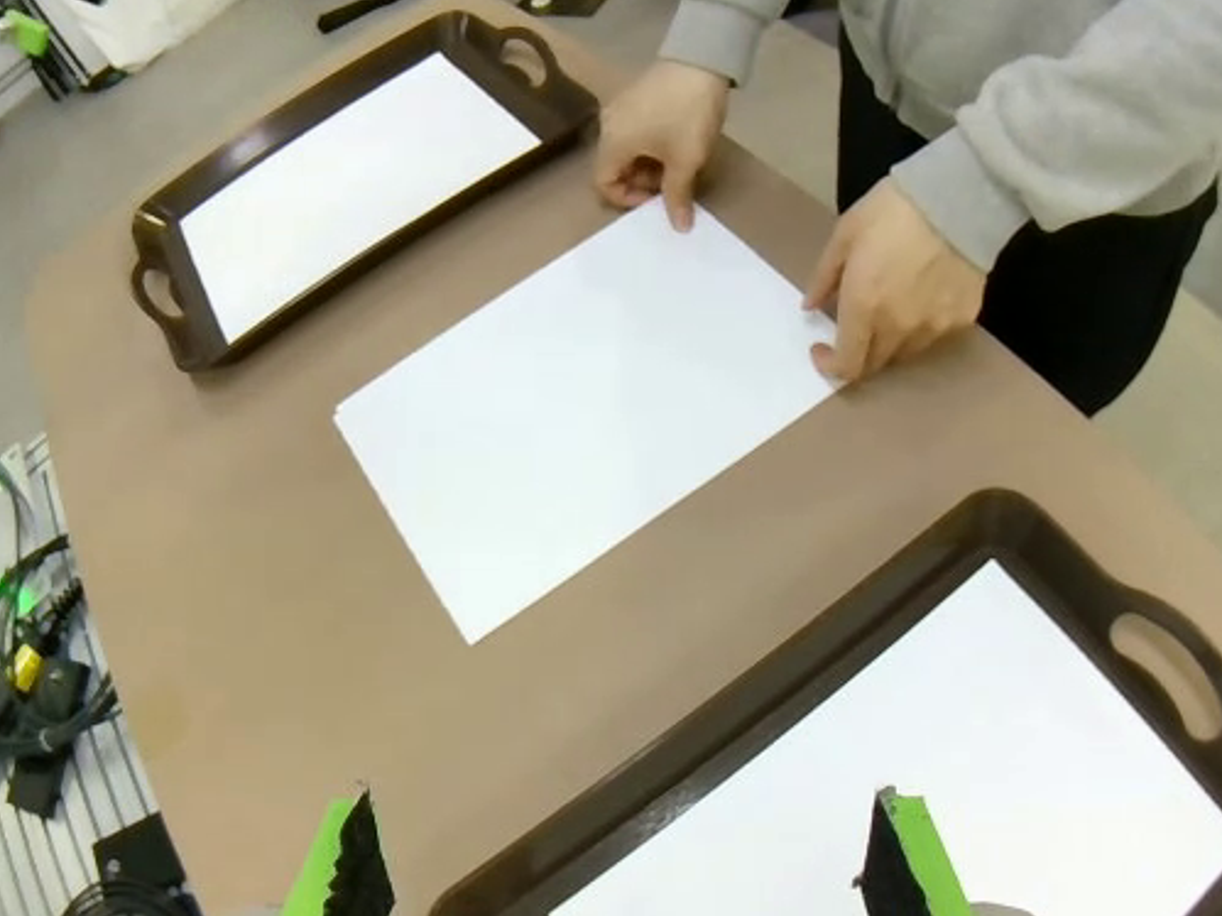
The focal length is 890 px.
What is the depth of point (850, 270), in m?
0.47
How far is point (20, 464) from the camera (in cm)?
85.2
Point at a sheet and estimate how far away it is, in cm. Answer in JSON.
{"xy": [429, 131], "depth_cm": 70.3}
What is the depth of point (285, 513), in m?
0.56
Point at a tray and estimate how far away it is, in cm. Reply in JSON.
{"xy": [505, 62], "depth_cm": 72.8}
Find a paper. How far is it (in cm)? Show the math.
Location: (544, 429)
Opposite edges: (399, 528), (773, 272)
Size in pixels = √((773 − 399)² + (528 − 272)²) = 453 px
True size ≈ 29.6 cm
Distance = focal length × true size ÷ size in pixels = 890 × 29.6 ÷ 453 = 58.2 cm
